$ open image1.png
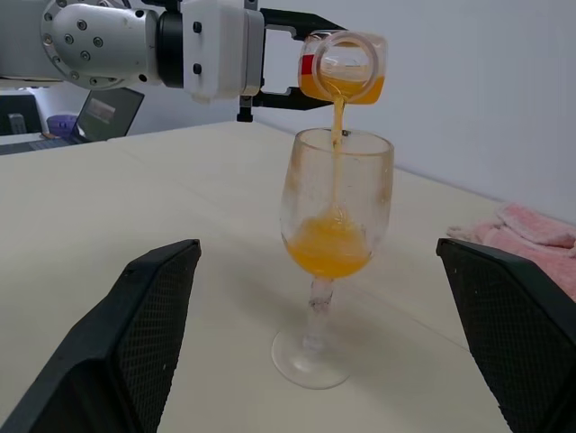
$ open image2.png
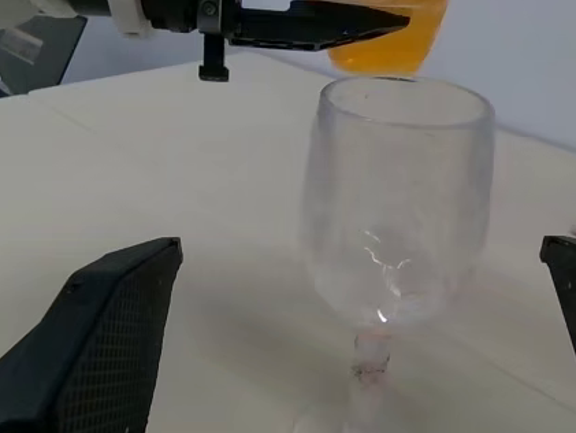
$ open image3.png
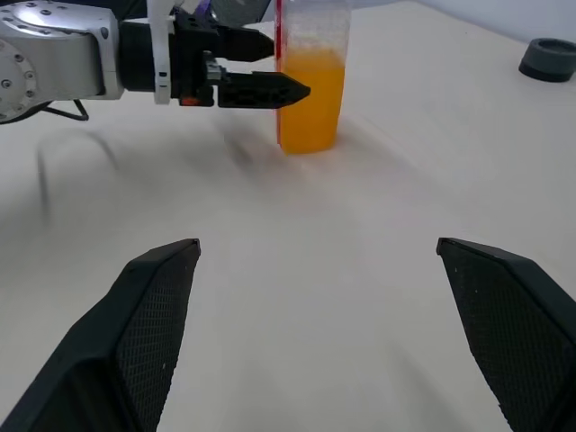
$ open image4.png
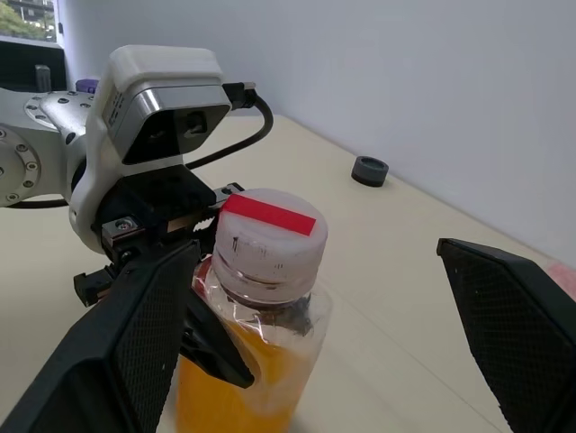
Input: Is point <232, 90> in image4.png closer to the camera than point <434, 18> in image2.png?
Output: yes
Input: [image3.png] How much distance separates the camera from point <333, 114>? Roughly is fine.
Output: 320 mm
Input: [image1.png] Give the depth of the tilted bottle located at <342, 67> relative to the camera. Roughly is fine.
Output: 192 mm
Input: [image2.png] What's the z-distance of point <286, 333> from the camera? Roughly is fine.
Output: 319 mm
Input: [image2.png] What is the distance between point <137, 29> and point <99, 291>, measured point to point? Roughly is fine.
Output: 159 mm
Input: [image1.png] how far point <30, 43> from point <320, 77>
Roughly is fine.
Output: 176 mm
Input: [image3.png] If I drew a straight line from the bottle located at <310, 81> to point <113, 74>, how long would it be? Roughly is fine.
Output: 152 mm
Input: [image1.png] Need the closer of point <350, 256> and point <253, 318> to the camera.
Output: point <350, 256>
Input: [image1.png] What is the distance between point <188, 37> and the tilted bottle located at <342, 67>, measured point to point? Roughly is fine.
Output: 88 mm
